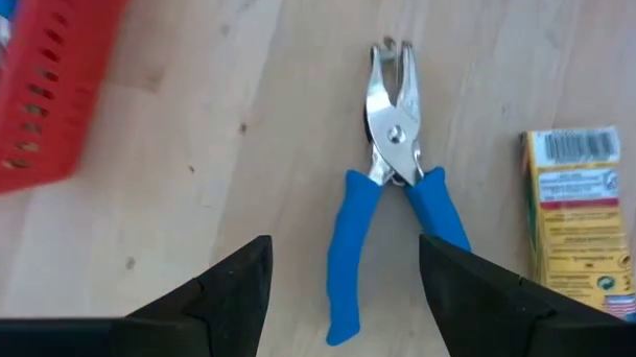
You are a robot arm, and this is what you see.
Operator: Horizontal and vertical move so the jaws point at the yellow packet located at 582,260 (m)?
Robot: right: 0.100; down: 0.019
Operator: Horizontal and vertical move so the jaws point at the blue-handled plier located at 391,117 (m)?
Robot: right: 0.025; up: 0.034
Operator: how much further forward from the fingertips to the blue-handled plier located at 391,117
Answer in m. Number only.
Robot: 0.057
Operator: Along the direction of approach, how far does the yellow packet located at 582,260 lie ahead of the tips (m)? Number only.
Robot: 0.022
